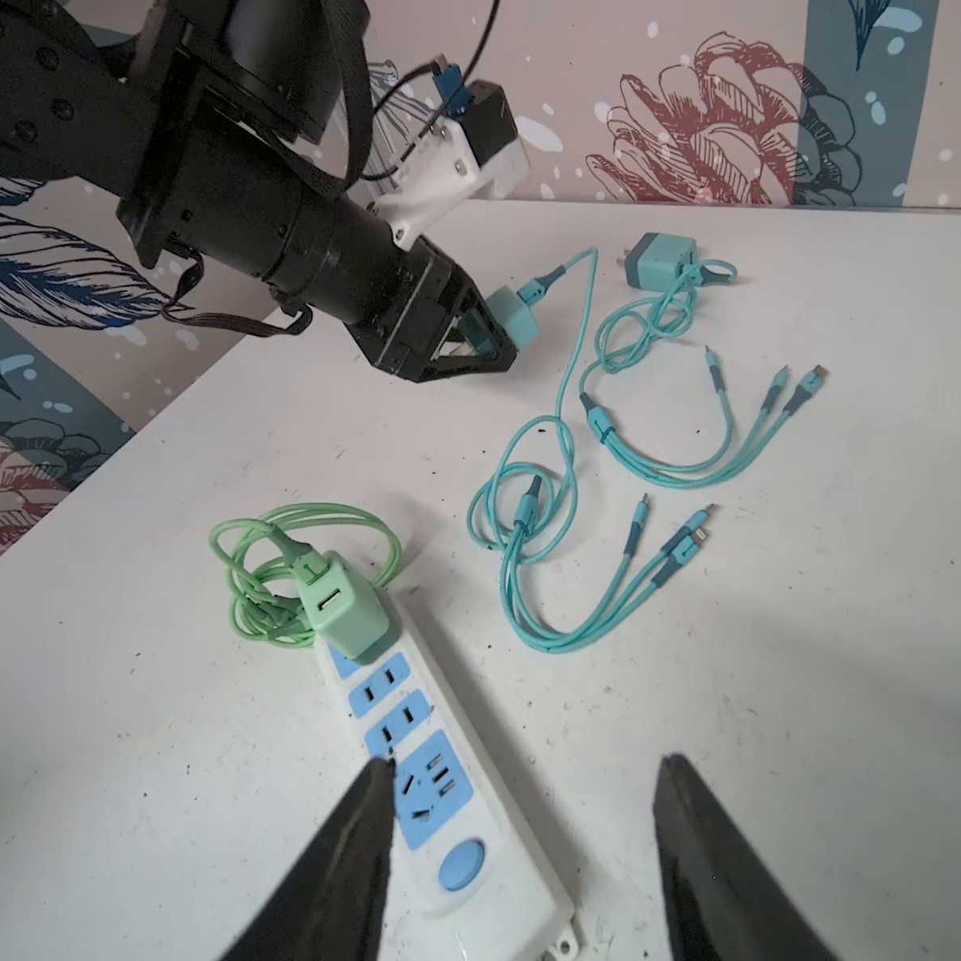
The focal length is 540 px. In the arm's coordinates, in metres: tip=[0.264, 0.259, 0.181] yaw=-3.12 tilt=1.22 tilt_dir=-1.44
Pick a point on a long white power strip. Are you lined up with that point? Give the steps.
Long white power strip: pixel (489, 892)
Where the gripper would land if lowered straight down: (640, 898)
Offset right in the picture ~ -0.055 m
Offset up in the picture ~ 0.000 m
Picture right, in the arm's axes = (cos(yaw), sin(yaw)) = (cos(-3.12), sin(-3.12)) = (-1.000, -0.022)
Picture up, in the arm's axes = (-sin(yaw), cos(yaw)) = (0.022, -1.000)
Move = offset right * picture right + offset up * picture up = -0.055 * (-1.000, -0.022) + 0.000 * (0.022, -1.000) = (0.055, 0.001) m
Target = tip + move = (0.264, 0.259) + (0.055, 0.001) = (0.319, 0.260) m
Length of the move = sqrt(0.055**2 + 0.001**2) = 0.055 m
Lined up (within 0.02 m)? 0.055 >= 0.02, so no
